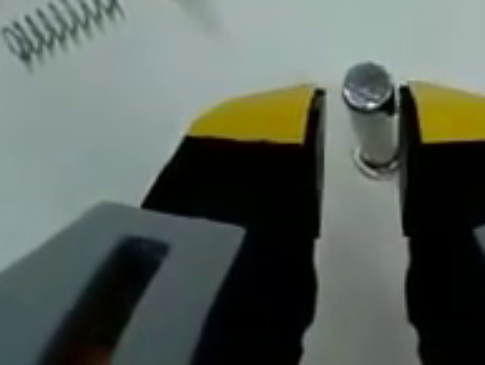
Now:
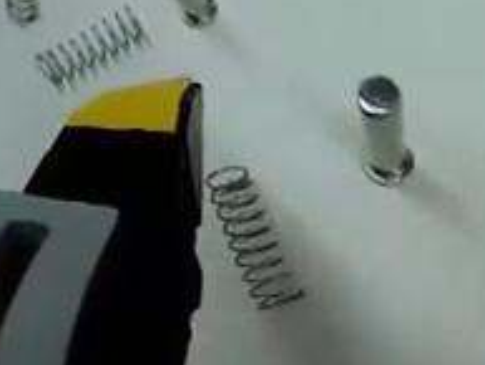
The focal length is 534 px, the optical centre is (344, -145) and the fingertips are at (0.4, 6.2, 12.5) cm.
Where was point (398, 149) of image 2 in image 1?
[390, 143]
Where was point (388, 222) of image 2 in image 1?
[379, 220]
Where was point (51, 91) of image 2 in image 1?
[19, 67]
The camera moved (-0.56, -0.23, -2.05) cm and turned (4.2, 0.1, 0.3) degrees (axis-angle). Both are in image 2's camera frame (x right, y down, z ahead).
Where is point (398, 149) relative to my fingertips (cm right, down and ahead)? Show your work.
Same point in image 1: (390, 143)
Lens distortion: too large to triangulate
Estimated depth ≈ 14.4 cm
Right of the camera ≈ 1.6 cm
Down from the camera ≈ 8.9 cm
From the fingertips = (right, down, depth) − fingertips = (1.6, 8.9, 14.4) − (0.4, 6.2, 12.5) = (1.2, 2.7, 1.9) cm
Is that point where the fingertips would close? no
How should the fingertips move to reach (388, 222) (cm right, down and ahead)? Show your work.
Same point in image 1: (379, 220)
Lens distortion: too large to triangulate
Estimated depth ≈ 14.3 cm
Right of the camera ≈ 1.4 cm
Down from the camera ≈ 11.9 cm
From the fingertips = (right, down, depth) − fingertips = (1.4, 11.9, 14.3) − (0.4, 6.2, 12.5) = (1.0, 5.7, 1.8) cm
Is that point where the fingertips would close? no
